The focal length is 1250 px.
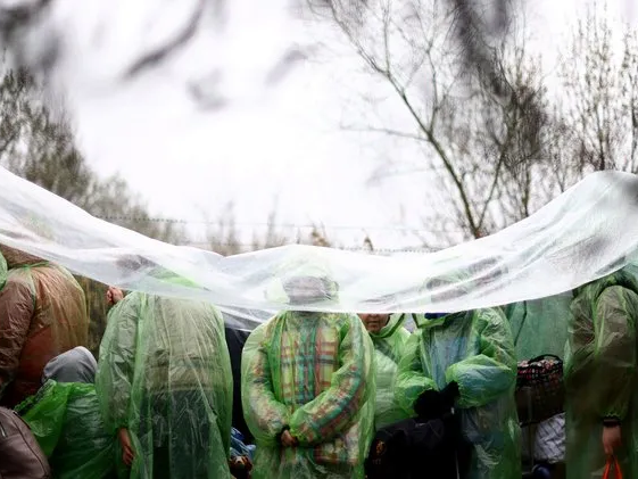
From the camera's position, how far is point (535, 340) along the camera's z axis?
6944 millimetres

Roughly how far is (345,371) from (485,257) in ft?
2.73

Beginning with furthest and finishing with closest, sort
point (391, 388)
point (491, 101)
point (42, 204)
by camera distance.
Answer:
1. point (491, 101)
2. point (391, 388)
3. point (42, 204)

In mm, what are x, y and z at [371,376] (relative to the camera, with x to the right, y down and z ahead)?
(245, 639, 5873)

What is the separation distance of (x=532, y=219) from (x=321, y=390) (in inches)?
51.6

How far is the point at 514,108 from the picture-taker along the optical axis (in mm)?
14137

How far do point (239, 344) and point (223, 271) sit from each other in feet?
5.76

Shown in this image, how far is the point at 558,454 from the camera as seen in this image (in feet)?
20.5

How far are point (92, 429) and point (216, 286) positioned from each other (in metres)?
1.01

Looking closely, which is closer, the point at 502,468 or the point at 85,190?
the point at 502,468

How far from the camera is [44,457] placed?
18.1 feet

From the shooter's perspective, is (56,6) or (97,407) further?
(56,6)

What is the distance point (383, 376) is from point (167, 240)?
110 inches

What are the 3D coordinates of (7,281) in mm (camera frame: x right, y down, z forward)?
(-1587, 214, 6378)

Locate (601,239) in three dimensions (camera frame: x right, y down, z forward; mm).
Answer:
(1279, 0, 5695)

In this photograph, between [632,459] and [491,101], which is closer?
[632,459]

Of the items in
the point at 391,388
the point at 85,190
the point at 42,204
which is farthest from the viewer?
the point at 85,190

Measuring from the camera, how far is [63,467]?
5.90 m

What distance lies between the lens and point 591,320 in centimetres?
591

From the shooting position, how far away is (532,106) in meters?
14.2

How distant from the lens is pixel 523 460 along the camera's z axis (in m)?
6.34

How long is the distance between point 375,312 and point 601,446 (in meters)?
1.24

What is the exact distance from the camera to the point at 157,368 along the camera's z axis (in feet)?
19.2
